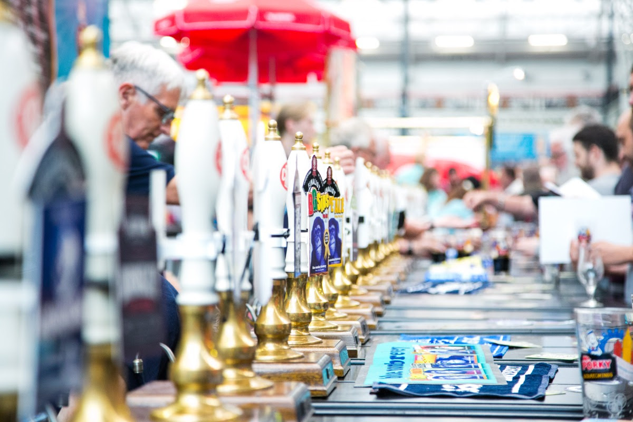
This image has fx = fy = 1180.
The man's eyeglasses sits ten feet from the camera.
